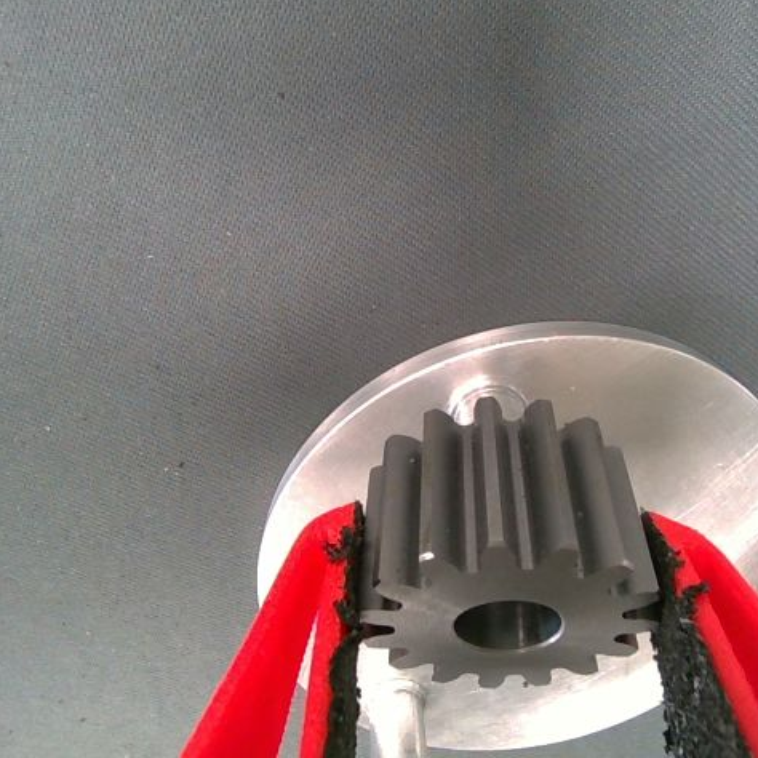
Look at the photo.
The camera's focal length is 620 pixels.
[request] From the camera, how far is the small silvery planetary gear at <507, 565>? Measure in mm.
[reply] 77 mm
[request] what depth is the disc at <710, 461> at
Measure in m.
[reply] 0.140 m
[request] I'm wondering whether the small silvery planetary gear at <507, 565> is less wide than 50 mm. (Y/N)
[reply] Y
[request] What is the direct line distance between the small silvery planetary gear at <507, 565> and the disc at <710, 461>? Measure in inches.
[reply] 3.3 in
